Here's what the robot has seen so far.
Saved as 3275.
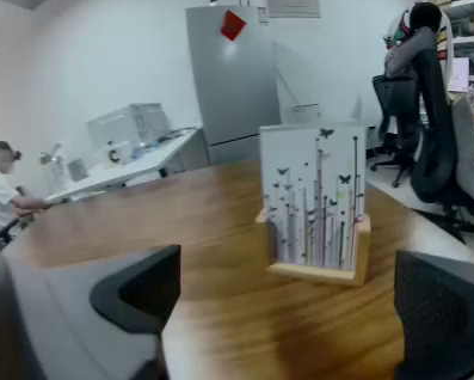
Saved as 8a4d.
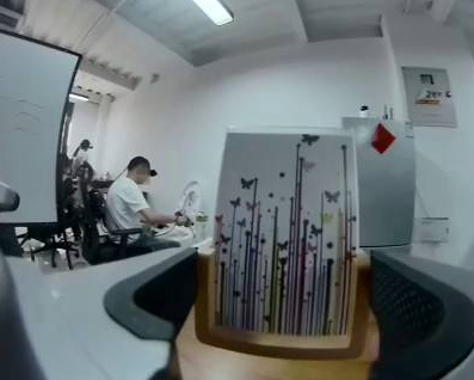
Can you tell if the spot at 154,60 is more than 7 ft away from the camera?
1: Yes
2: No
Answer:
1
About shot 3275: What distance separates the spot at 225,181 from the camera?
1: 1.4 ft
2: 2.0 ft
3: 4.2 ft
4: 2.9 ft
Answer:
1
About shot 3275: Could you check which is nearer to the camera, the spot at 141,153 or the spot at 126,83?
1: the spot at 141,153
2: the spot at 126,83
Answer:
1
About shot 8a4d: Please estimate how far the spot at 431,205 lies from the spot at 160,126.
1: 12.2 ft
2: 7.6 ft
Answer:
1
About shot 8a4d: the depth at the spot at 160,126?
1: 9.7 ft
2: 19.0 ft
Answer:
1
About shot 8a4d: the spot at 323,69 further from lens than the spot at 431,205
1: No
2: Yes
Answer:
2
